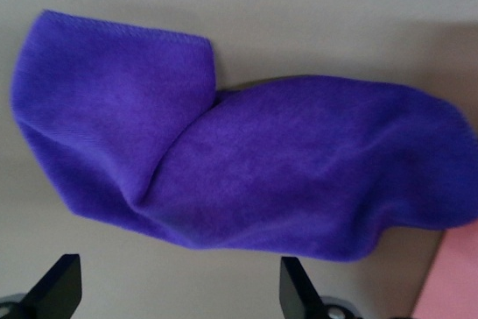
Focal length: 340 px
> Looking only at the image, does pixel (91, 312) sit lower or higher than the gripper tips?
lower
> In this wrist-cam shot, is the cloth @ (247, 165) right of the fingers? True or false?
true
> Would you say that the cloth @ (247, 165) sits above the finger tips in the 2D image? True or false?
true
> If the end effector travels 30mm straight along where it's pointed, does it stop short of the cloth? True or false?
true
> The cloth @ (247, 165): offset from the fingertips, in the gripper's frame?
38mm to the right, 37mm up, 56mm forward
